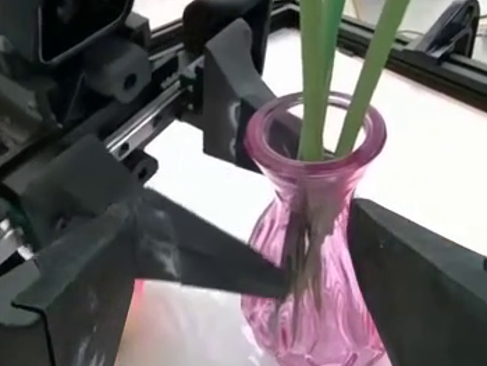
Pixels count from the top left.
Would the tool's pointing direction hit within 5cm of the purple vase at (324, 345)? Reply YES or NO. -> NO.
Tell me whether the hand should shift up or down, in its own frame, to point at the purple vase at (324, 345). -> Down.
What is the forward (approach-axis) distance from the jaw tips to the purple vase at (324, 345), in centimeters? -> Approximately 2.2cm.
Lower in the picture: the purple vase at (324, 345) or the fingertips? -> The purple vase at (324, 345).
